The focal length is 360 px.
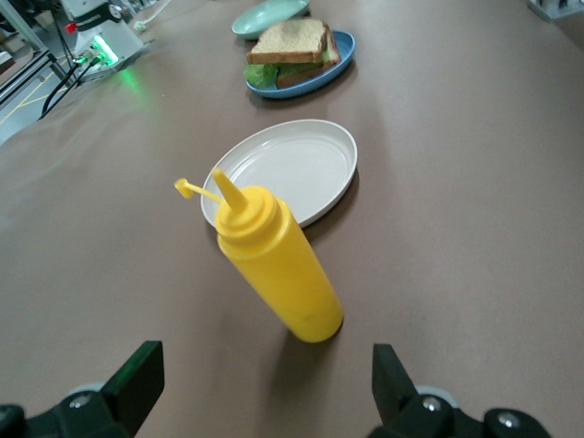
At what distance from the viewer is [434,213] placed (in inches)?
13.37

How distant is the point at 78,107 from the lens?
0.953 m

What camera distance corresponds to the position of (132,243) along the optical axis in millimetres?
471

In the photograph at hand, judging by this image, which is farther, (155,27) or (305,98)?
(155,27)

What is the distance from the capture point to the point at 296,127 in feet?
1.580

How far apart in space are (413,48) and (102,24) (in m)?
0.919

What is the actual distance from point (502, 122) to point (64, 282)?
57.0 cm

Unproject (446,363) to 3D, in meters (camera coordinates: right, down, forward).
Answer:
(0.110, 0.103, 0.250)

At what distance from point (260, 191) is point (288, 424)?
17.6cm

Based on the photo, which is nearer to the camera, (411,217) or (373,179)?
(411,217)

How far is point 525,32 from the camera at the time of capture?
1.607 ft

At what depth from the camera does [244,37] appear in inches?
32.66

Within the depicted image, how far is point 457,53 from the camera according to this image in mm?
512

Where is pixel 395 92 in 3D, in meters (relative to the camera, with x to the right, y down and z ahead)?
(0.145, -0.177, 0.497)

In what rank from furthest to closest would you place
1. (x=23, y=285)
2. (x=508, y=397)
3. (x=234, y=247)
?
(x=23, y=285)
(x=508, y=397)
(x=234, y=247)

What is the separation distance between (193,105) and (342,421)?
62.8 centimetres

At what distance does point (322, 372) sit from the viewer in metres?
0.276

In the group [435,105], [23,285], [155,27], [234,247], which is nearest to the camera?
[234,247]

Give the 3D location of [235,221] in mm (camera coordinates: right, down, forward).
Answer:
(-31, 1, 195)

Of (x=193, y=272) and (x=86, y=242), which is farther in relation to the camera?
(x=86, y=242)

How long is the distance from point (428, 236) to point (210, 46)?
2.689 ft

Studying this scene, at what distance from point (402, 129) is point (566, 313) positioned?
26.8cm

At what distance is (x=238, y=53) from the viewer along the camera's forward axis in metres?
0.807
